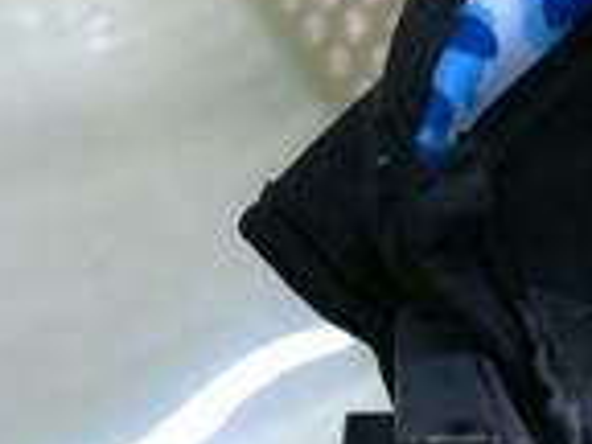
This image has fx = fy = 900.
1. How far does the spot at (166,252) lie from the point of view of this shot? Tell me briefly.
Somewhere near 26 cm.
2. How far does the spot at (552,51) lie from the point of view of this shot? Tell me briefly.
Somewhere near 10 cm.
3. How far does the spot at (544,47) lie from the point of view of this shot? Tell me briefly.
Somewhere near 10 cm.
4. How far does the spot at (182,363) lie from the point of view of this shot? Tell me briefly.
Somewhere near 24 cm.
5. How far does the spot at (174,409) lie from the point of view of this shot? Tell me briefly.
Somewhere near 23 cm.
